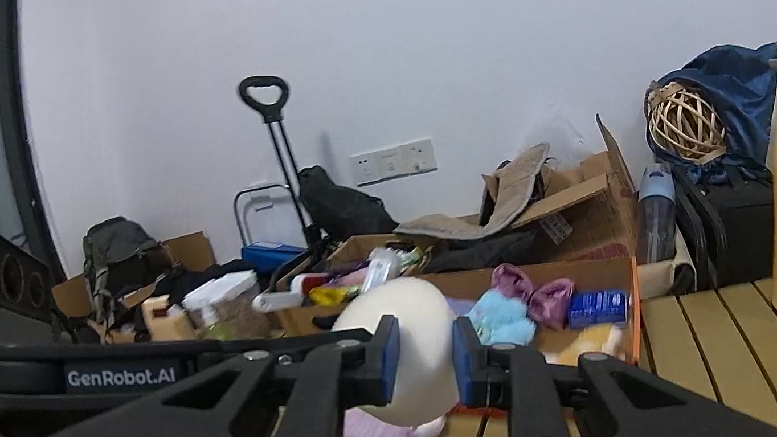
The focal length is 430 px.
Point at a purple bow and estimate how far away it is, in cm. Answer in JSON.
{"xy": [548, 303], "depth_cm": 50.5}
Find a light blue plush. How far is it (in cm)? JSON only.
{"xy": [501, 318], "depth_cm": 47.8}
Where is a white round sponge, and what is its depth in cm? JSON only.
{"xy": [424, 395], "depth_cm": 13.4}
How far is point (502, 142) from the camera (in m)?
1.075
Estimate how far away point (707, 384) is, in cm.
32.3
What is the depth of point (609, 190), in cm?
66.4
